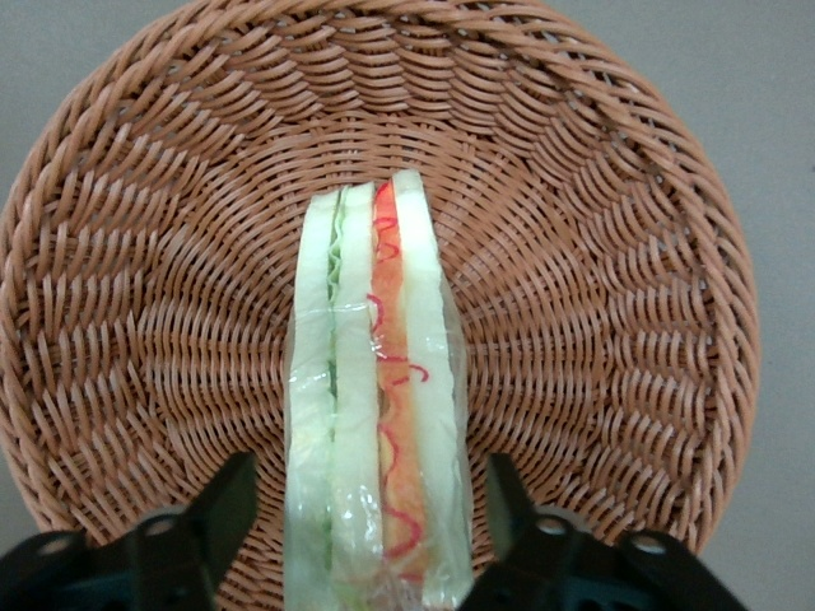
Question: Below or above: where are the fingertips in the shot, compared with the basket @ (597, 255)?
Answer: below

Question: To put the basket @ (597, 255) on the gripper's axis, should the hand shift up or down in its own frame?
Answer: up

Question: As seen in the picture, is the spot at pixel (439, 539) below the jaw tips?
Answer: yes

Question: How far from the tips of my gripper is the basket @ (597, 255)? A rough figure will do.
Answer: 0.13 m

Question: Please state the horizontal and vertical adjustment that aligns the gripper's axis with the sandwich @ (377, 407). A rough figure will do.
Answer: 0.00 m to the right, then 0.03 m up

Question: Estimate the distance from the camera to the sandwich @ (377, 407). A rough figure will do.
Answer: 0.14 m

